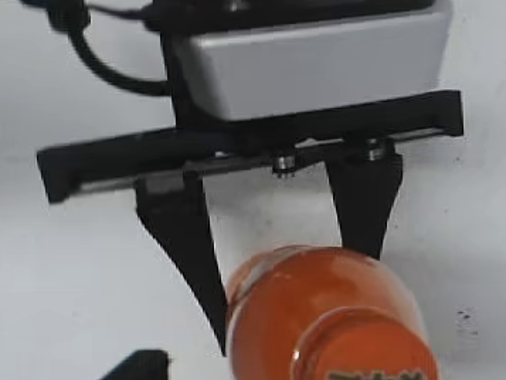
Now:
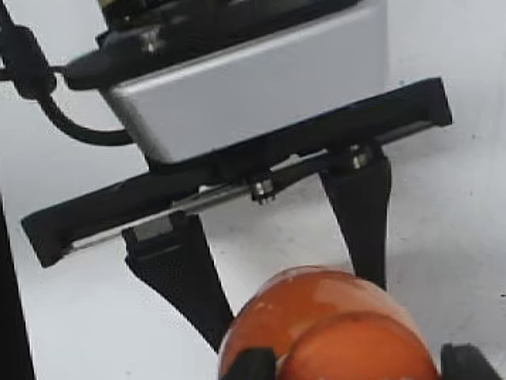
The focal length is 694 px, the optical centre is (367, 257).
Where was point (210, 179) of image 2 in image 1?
[230, 146]
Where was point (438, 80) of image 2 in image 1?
[457, 93]
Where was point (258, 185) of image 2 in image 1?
[281, 159]
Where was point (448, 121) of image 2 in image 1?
[459, 132]
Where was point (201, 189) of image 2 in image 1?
[217, 154]
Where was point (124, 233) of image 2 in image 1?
[135, 183]
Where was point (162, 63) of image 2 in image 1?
[243, 24]
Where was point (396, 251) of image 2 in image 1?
hidden
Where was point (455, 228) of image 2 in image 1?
[425, 241]
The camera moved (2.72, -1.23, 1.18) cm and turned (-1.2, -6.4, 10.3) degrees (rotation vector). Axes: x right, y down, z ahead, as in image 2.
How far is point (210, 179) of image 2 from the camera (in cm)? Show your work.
Same point in image 1: (230, 146)
Lens distortion: small
Without the rotation = (230, 146) rotated by (1.2, 6.4, -10.3) degrees = (290, 152)
Disparity in x = 290 − 210 = 80 px
Pixels from centre = 290 − 367 = -77 px
Depth = (focal length × move right − pixels from centre × move ahead) / disparity = (694 × 2.72 − (-77) × 1.18) / 80 = (1887.68 − (-90.86)) / 80 = 1978.54 / 80 = 24.7 cm
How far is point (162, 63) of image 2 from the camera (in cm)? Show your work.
Same point in image 1: (243, 24)
Lens distortion: small
Without the rotation = (243, 24) rotated by (1.2, 6.4, -10.3) degrees = (280, 31)
Disparity in x = 280 − 162 = 118 px
Pixels from centre = 280 − 367 = -87 px
Depth = (focal length × move right − pixels from centre × move ahead) / disparity = (694 × 2.72 − (-87) × 1.18) / 118 = (1887.68 − (-102.66)) / 118 = 1990.34 / 118 = 16.9 cm
